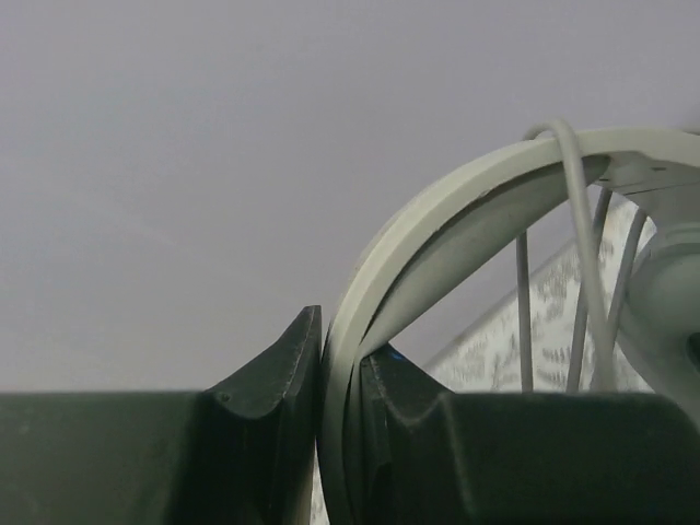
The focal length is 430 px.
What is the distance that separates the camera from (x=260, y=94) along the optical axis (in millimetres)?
329

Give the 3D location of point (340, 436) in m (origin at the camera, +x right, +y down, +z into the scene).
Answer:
(0.000, 0.043, 0.108)

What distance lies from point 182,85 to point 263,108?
0.062 meters

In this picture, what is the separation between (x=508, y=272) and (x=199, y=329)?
0.338 metres

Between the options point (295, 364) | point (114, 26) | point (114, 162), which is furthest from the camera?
point (114, 162)

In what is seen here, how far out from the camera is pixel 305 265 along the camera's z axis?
43.1 centimetres

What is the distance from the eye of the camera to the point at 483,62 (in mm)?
330

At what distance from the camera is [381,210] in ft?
1.315

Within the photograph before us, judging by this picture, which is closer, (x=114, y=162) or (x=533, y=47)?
(x=533, y=47)

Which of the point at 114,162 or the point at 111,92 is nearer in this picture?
the point at 111,92

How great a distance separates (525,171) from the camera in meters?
0.108

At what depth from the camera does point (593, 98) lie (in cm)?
35.5

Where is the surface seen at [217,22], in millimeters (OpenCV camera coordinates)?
(-87, -171, 298)

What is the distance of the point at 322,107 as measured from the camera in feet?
1.116

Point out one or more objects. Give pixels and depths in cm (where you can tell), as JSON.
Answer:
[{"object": "thin grey cable", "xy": [585, 252]}, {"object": "headband", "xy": [459, 219], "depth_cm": 11.0}]

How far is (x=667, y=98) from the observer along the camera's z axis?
0.360m

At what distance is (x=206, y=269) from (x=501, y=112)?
0.999ft

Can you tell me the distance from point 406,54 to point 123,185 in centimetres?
25.5
